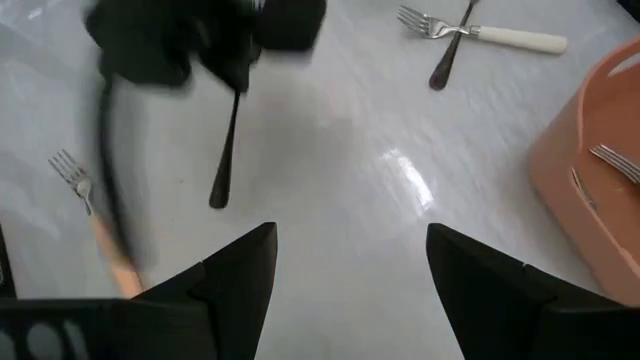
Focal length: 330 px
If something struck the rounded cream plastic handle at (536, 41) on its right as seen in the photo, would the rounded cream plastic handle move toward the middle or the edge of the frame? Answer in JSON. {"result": "the middle"}
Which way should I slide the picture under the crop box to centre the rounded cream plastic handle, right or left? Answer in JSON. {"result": "left"}
